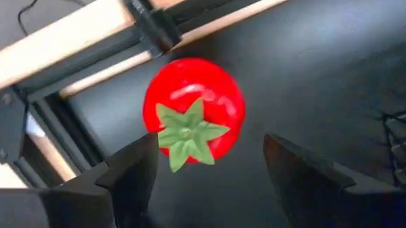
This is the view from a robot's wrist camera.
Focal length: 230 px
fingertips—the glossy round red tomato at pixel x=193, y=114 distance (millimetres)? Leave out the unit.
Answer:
20
